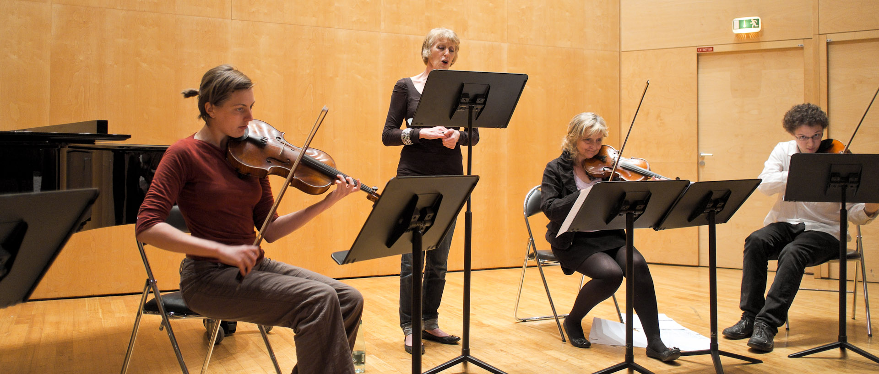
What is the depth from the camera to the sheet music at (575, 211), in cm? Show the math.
Opposite edges: (591, 184), (591, 232)
True span across the view ~ 17.3 cm
Span in the image = 232 - 184 = 48 px
Focal length ~ 610 px
Depth = focal length * true span / span in the image = 610 * 17.3 / 48 = 219.9 cm
